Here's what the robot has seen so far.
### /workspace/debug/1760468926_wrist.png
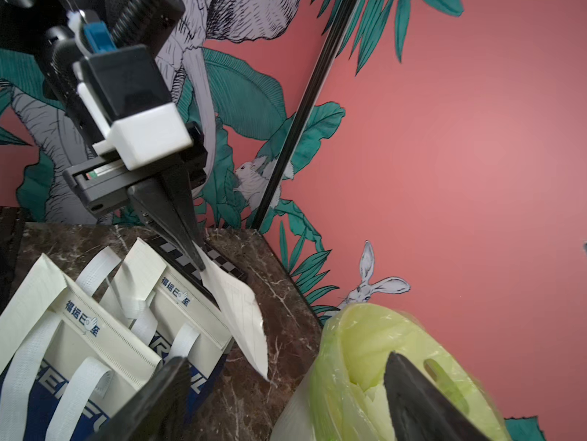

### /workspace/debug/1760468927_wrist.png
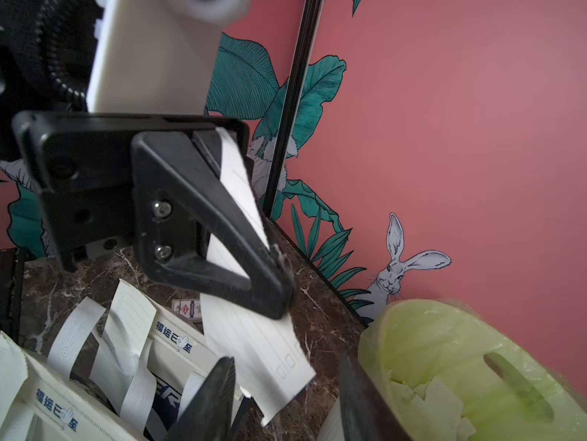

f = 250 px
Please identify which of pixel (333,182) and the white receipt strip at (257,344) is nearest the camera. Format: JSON {"result": "white receipt strip at (257,344)"}
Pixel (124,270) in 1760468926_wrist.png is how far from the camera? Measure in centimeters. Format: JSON {"result_cm": 35.0}
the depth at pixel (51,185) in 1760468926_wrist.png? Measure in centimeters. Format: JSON {"result_cm": 61.9}
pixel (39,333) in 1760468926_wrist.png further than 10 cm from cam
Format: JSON {"result": true}
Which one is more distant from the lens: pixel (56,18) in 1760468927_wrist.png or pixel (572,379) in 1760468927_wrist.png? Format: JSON {"result": "pixel (572,379) in 1760468927_wrist.png"}
